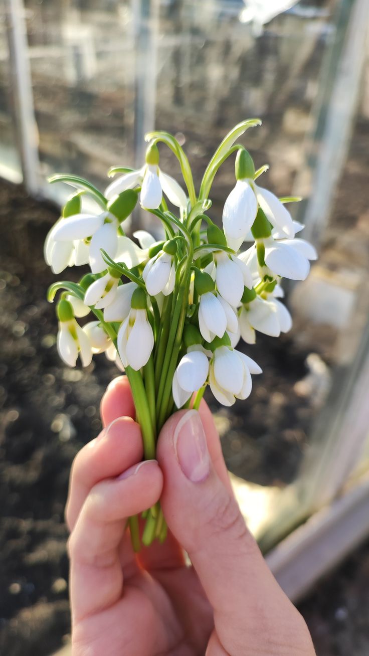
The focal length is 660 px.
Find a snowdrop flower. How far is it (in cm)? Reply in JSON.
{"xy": [249, 205], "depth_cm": 15.2}
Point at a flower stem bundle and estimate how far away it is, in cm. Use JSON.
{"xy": [176, 283], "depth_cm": 16.9}
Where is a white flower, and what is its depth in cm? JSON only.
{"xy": [149, 187], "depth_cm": 15.4}
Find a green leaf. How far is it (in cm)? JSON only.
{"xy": [223, 154], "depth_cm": 16.2}
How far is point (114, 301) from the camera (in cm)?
16.7
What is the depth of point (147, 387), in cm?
18.3
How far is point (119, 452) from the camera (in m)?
0.185
